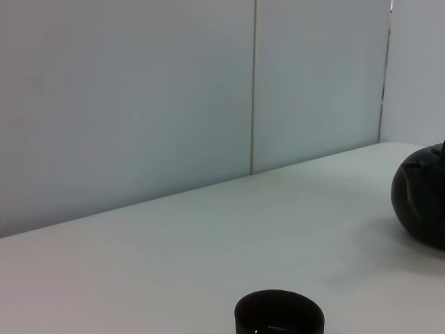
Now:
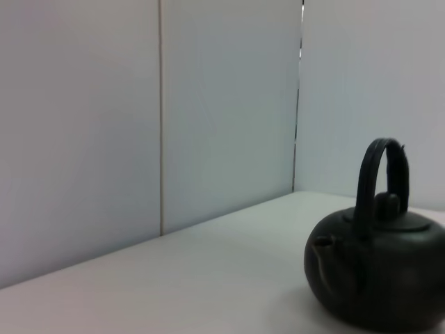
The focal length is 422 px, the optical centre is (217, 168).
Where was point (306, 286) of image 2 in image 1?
[392, 216]
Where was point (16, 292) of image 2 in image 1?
[137, 210]
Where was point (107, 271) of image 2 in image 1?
[208, 199]
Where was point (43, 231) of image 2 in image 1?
[156, 162]
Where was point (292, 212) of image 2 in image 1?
[377, 160]
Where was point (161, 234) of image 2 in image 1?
[251, 173]
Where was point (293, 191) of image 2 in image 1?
[378, 141]
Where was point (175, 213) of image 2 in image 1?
[264, 156]
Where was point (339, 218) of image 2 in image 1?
[428, 151]
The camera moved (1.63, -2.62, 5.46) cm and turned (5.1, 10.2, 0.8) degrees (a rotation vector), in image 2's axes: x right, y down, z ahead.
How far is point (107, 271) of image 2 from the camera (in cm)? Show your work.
Same point in image 1: (208, 199)
Lens distortion: small
Without the rotation = (208, 199) rotated by (-5.1, -10.2, -0.8) degrees = (132, 239)
Shift in y = 239 − 271 = -32 px
Pixels from centre = 239 − 168 = 71 px
Depth = (focal length × move down − pixels from centre × move ahead) ÷ shift = (422 × (-2.62) − 71 × 5.46) ÷ (-32) = (-1105.64 − 387.66) ÷ (-32) = -1493.3 ÷ (-32) = 46.7 cm
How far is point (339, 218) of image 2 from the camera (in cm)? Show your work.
Same point in image 1: (428, 151)
Lens distortion: small
Without the rotation = (428, 151) rotated by (-5.1, -10.2, -0.8) degrees = (341, 186)
Shift in y = 186 − 218 = -32 px
Pixels from centre = 186 − 168 = 18 px
Depth = (focal length × move down − pixels from centre × move ahead) ÷ shift = (422 × (-2.62) − 18 × 5.46) ÷ (-32) = (-1105.64 − 98.28) ÷ (-32) = -1203.92 ÷ (-32) = 37.6 cm
